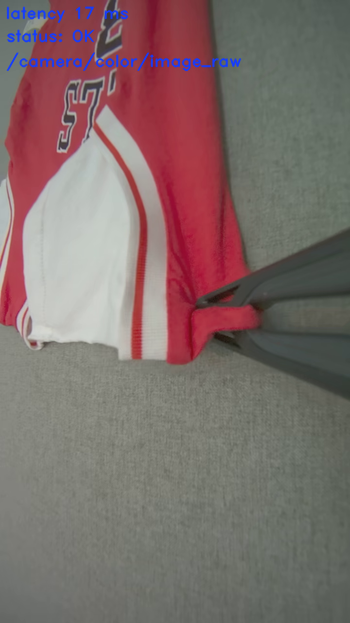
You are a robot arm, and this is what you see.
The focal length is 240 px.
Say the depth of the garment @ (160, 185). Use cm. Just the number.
11.8
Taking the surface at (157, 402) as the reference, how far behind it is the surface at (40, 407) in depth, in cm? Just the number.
5.5
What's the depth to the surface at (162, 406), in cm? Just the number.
11.6
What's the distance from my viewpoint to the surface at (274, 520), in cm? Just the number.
8.7
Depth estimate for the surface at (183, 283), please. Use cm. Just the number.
10.4
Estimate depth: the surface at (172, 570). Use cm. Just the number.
10.6
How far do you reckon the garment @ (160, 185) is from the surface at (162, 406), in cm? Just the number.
10.9
